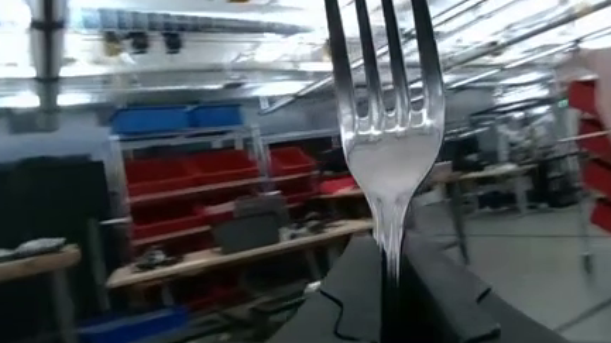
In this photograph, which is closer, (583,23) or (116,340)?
(116,340)

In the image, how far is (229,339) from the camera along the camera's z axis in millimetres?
2246

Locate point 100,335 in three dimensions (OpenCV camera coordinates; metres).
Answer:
(-1.050, 0.846, 2.436)

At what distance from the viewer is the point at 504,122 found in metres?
5.196

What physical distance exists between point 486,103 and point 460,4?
1305 mm

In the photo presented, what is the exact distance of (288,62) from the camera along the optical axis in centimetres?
522.3

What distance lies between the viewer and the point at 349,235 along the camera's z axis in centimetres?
317.3

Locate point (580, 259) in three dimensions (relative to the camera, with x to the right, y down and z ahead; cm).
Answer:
(241.3, 76.7, 377.0)

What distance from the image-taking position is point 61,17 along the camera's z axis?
279.5cm

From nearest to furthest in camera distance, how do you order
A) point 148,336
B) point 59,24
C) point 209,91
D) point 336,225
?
point 148,336 < point 59,24 < point 336,225 < point 209,91

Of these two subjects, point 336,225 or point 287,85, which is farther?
point 287,85

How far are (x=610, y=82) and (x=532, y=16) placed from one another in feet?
5.634

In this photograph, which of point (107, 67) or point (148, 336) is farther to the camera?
point (107, 67)

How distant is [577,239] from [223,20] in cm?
408.8

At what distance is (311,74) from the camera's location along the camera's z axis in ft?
17.315

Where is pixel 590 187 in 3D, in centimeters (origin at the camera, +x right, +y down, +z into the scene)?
(217.5, 11.8, 327.5)

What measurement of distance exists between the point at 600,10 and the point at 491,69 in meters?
1.239

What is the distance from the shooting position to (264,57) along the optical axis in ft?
16.849

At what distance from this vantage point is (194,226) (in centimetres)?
366.4

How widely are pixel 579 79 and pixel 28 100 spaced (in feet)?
14.859

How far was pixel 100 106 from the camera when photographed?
4.368 meters

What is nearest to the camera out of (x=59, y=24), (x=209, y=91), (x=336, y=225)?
(x=59, y=24)

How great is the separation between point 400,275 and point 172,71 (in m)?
4.987
